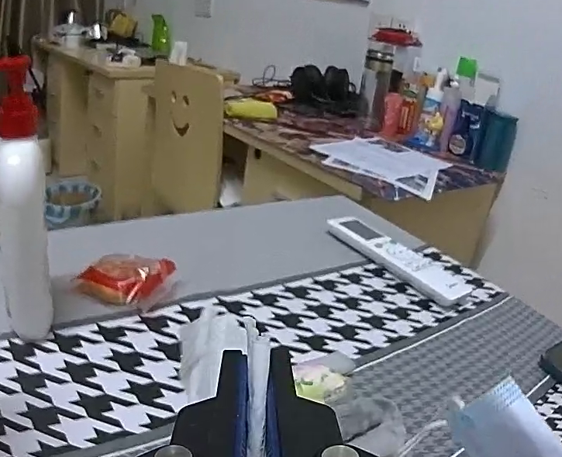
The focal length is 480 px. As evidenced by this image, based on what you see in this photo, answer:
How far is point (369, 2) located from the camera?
1.399 metres

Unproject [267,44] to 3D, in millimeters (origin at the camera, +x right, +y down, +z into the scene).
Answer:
(-46, -738, 1824)

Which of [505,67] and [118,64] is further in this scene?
[118,64]

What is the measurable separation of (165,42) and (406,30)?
158.3 cm

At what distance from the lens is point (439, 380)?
1.173ft

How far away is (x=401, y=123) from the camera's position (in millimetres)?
1196

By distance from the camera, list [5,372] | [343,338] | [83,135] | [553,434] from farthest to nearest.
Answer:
[83,135]
[343,338]
[5,372]
[553,434]

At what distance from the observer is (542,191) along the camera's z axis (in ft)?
3.533

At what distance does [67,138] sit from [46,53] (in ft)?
2.555

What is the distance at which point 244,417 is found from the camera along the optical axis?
9.1 centimetres

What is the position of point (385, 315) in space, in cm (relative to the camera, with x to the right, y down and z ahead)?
(9.8, 8.1, 43.5)

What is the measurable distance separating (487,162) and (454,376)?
0.904m

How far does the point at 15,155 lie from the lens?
0.877 feet

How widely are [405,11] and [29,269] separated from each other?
1340 mm

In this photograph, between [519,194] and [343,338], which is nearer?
[343,338]

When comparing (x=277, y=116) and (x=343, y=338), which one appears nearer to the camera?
(x=343, y=338)

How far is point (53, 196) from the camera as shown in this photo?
1683 millimetres

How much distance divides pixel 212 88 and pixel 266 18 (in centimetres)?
91.3

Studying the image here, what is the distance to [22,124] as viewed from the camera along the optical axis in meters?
0.269

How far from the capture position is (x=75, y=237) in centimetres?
46.3

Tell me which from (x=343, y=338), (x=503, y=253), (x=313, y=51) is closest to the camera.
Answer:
(x=343, y=338)

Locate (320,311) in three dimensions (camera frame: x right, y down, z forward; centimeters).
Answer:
(3.6, 7.4, 42.4)

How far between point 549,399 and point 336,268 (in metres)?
0.258
